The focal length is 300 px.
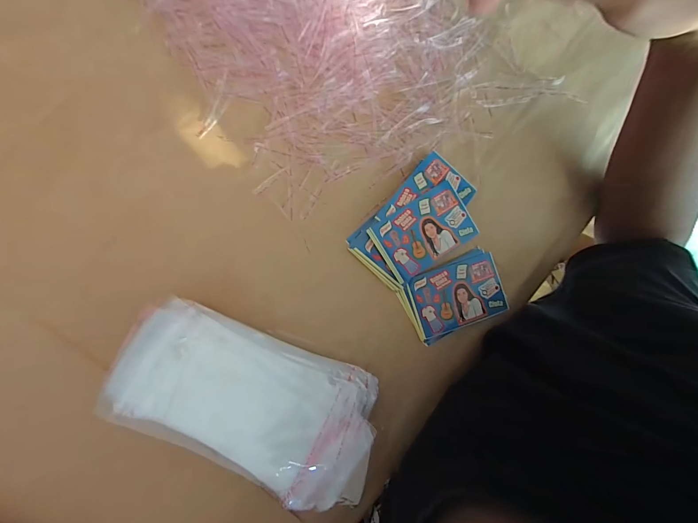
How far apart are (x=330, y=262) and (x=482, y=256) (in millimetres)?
151

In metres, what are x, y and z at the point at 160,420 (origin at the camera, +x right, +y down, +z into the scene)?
(-0.149, 0.125, 0.240)

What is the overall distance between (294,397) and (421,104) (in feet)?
0.967

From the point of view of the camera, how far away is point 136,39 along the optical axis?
27.6 centimetres

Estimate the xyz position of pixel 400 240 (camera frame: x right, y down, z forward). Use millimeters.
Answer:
(47, -20, 282)

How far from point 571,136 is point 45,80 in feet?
1.664

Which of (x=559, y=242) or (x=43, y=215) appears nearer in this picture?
(x=43, y=215)

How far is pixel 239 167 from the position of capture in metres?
0.282

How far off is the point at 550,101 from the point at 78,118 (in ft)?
1.493

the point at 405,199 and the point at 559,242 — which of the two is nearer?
the point at 405,199

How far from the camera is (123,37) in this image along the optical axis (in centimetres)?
27.7

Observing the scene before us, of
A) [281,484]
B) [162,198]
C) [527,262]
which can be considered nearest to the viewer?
[281,484]

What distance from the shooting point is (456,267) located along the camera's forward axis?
0.965 ft

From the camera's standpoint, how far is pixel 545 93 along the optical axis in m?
0.313

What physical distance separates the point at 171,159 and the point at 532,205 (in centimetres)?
35.6

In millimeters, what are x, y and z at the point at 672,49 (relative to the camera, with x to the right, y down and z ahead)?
(215, -141, 202)

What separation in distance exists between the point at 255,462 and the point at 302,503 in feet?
0.160

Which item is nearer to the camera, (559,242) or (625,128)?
(625,128)

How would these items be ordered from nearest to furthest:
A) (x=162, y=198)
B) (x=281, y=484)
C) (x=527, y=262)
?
(x=281, y=484) < (x=162, y=198) < (x=527, y=262)

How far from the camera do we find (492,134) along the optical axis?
30.8 cm

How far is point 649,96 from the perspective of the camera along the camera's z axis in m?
0.231

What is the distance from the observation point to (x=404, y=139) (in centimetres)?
29.7

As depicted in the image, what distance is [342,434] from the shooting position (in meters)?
0.243
